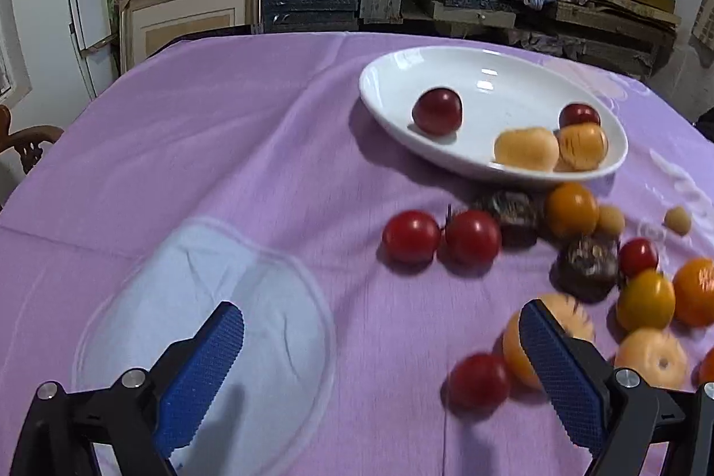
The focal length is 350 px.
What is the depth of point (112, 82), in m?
1.15
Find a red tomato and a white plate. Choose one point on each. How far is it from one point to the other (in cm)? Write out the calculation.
Red tomato: at (410, 238), depth ≈ 18.6 cm
White plate: at (503, 92), depth ≈ 37.5 cm
Difference across the image ≈ 19.2 cm
Depth difference = 37.5 - 18.6 = 18.9 cm
Straight-line distance = √(difference across the image² + depth difference²) = √(19.2² + 18.9²) = 26.9 cm
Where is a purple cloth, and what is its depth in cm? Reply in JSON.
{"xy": [254, 134], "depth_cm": 30.0}
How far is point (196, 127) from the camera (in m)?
0.31
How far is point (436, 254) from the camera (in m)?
0.21
